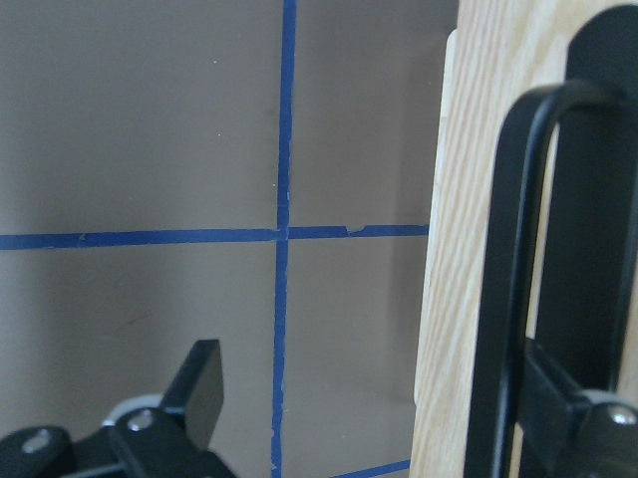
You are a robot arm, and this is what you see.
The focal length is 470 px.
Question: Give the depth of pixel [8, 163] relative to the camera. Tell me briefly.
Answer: It's roughly 29.3 cm from the lens.

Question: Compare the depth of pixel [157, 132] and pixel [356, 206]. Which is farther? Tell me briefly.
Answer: It's pixel [356, 206].

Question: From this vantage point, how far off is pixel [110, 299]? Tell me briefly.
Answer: About 33.2 cm.

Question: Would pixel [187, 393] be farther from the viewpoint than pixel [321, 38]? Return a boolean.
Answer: False

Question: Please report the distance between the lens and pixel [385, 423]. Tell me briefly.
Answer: Its depth is about 44.2 cm.

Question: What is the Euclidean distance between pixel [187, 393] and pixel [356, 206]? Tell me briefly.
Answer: It's about 28.2 cm.

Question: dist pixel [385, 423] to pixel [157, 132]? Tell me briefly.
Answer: 32.6 cm

